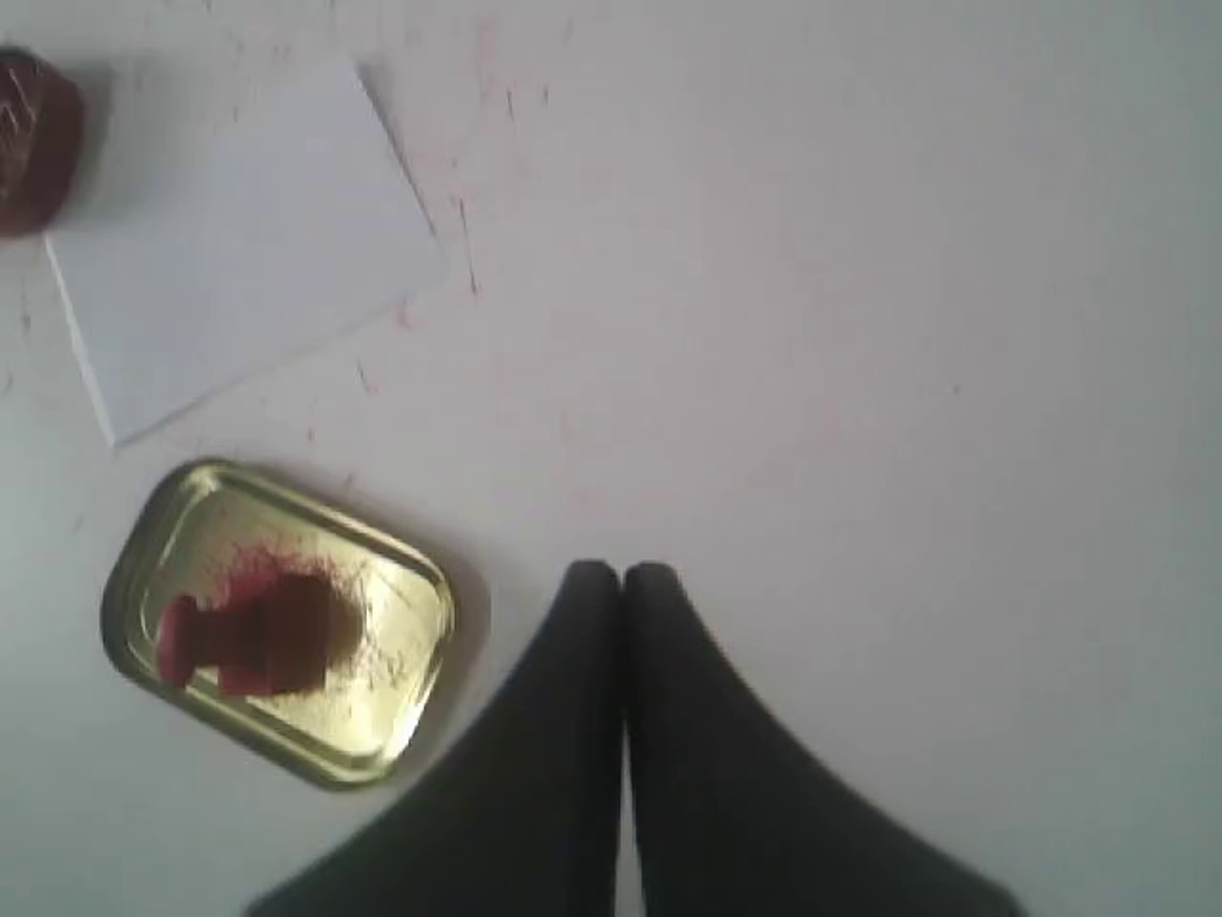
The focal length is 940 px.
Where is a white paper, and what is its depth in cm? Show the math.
Location: (239, 239)
Edges: (69, 312), (394, 150)
Size in the image = √((394 − 69)² + (312 − 150)²) = 363 px
True size ≈ 15.0 cm
Depth = focal length × true size / size in the image = 940 × 15.0 / 363 = 38.8 cm
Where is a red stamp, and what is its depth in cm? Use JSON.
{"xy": [239, 640], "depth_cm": 29.5}
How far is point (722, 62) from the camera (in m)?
0.338
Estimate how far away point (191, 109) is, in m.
0.393
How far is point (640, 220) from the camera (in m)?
0.331
